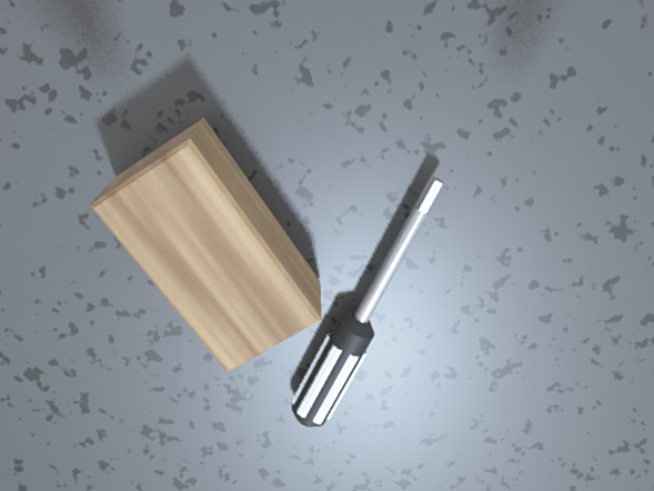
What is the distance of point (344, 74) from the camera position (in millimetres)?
184

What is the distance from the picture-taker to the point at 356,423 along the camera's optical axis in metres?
0.23

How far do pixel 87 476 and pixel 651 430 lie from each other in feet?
0.67

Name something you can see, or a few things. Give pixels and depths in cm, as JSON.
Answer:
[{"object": "block", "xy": [211, 247], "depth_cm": 17.5}, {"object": "screwdriver", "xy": [355, 328], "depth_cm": 20.3}]

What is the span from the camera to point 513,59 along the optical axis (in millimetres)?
184

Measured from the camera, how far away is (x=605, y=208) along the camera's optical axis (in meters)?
0.20

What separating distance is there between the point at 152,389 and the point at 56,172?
0.08 meters

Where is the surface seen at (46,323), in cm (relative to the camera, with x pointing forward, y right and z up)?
(21.3, -9.1, -2.5)

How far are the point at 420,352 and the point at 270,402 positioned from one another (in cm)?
5.4

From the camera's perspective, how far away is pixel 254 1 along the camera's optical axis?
0.579 feet

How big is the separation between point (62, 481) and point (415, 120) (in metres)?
0.18

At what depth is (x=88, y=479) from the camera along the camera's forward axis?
238 mm

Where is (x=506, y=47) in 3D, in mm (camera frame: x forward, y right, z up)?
(183, 49, 54)

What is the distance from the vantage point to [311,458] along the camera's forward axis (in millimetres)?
237

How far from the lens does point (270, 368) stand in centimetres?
22.1
